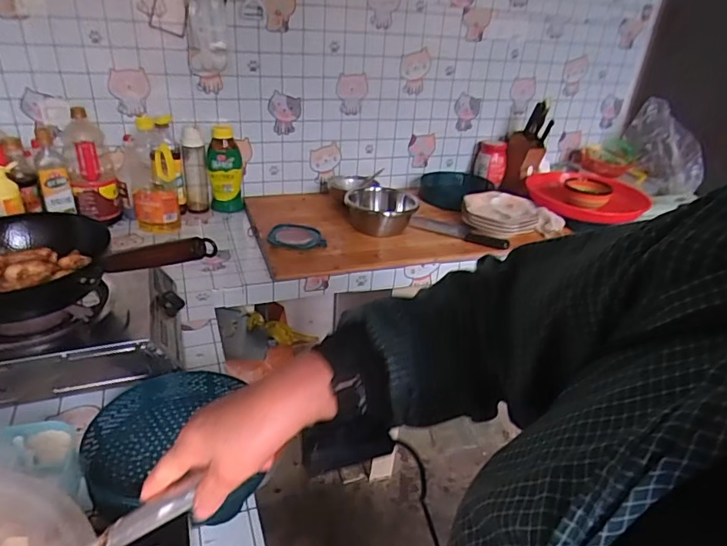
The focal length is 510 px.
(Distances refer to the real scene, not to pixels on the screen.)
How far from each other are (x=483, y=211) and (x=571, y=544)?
1284mm

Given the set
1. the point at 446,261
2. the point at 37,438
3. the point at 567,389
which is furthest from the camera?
the point at 446,261

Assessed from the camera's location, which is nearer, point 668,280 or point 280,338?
point 668,280

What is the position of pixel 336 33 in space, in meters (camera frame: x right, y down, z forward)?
(-0.074, -0.667, 1.408)

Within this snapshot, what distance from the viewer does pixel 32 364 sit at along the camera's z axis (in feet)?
2.350

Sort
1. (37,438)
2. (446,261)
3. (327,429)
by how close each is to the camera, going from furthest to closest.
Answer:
(446,261) > (37,438) > (327,429)

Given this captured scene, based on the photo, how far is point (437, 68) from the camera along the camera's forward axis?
149.7 cm

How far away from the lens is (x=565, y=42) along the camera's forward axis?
1570 millimetres

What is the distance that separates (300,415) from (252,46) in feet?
4.147

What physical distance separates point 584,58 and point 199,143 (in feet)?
4.015

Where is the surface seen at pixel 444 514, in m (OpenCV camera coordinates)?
(0.240, 0.716, 1.497)

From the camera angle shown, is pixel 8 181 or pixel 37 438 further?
pixel 8 181

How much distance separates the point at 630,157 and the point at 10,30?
180.2cm

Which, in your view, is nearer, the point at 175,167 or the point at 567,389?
the point at 567,389

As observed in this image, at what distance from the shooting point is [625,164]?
1.682m

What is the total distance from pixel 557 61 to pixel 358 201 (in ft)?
2.685

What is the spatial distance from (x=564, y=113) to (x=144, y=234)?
136.0 centimetres

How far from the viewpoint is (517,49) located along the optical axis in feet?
5.004

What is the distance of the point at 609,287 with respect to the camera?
28.3 cm

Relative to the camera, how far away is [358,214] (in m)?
1.335

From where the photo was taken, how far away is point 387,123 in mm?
1527

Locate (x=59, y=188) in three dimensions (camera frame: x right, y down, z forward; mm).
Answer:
(-740, -207, 1231)

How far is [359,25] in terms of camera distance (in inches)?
55.31
